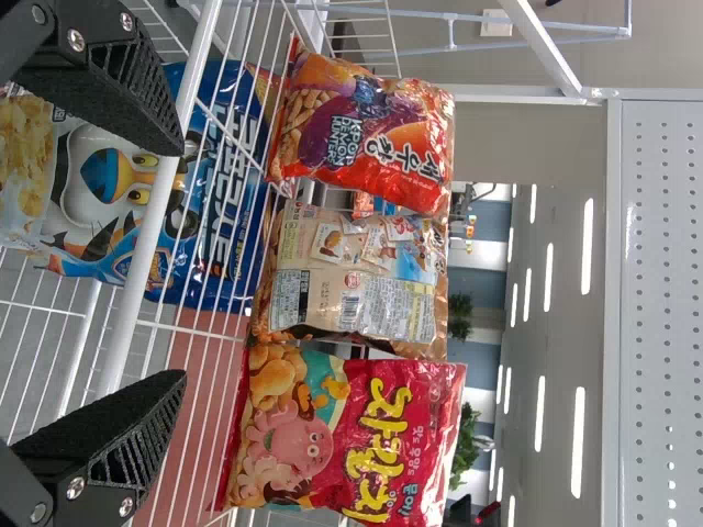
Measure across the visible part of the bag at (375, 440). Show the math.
True size: about 21.5 cm
Edges: (233, 424), (454, 450)
Apparent size = sqrt((454 - 233)^2 + (450 - 424)^2) = 223 px
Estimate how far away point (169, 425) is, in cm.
14.4
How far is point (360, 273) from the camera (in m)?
0.420
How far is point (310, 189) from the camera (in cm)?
54.6
